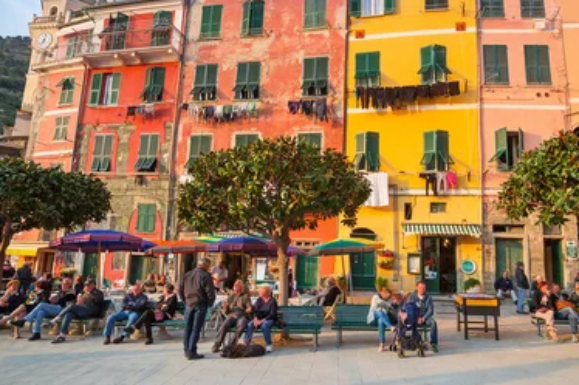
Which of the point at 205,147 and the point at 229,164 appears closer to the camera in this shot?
the point at 229,164

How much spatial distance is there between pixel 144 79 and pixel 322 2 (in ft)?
33.9

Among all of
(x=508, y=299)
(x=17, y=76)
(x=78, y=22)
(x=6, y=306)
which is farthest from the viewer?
(x=17, y=76)

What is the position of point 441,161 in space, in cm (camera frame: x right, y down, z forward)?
(661, -134, 2018)

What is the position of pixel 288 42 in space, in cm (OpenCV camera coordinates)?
(-1, -755, 2379)

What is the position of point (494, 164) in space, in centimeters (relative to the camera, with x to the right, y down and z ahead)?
(879, -118, 1973)

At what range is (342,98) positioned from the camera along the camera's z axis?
73.1 ft

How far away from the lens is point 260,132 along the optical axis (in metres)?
23.5

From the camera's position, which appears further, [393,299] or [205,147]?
[205,147]

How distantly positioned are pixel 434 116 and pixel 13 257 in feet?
76.8

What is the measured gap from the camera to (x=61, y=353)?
977cm

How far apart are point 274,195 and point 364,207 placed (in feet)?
35.2

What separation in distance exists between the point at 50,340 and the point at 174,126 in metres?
15.4

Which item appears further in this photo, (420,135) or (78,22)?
(78,22)

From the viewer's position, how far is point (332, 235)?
71.8ft

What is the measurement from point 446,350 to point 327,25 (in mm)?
17792

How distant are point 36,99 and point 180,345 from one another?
76.5 feet

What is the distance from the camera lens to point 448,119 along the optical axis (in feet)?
67.5

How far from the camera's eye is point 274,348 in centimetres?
991

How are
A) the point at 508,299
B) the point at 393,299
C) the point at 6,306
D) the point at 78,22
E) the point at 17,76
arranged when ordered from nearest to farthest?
the point at 393,299, the point at 6,306, the point at 508,299, the point at 78,22, the point at 17,76

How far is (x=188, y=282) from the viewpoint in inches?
357

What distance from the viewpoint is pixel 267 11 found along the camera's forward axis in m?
24.5

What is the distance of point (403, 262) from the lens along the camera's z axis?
20.4 m
